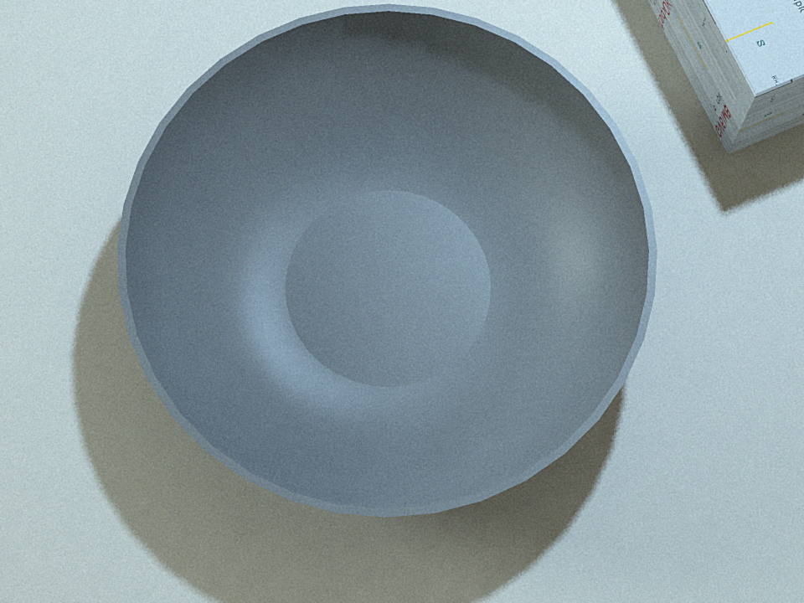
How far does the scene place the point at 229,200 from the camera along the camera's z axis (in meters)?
0.702

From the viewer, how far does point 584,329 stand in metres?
0.680

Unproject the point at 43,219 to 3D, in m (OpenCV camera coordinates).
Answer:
(-0.142, -0.033, 0.715)

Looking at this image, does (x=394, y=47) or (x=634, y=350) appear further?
(x=394, y=47)

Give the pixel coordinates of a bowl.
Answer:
[387, 260]

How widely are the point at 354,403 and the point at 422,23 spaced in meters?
0.148

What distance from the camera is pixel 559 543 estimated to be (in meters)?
0.678

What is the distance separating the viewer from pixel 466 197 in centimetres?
71.2

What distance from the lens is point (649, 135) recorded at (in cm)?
72.5

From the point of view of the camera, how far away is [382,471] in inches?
26.22

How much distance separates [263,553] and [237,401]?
2.28 inches

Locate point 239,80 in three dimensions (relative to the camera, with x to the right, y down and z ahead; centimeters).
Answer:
(-6.2, -8.5, 69.0)

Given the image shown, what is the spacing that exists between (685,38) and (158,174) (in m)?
0.215

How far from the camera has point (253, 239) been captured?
2.315 ft

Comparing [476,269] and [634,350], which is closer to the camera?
[634,350]

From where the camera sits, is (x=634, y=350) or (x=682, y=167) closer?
(x=634, y=350)

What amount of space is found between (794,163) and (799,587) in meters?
0.169

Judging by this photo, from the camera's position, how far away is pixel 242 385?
681 millimetres
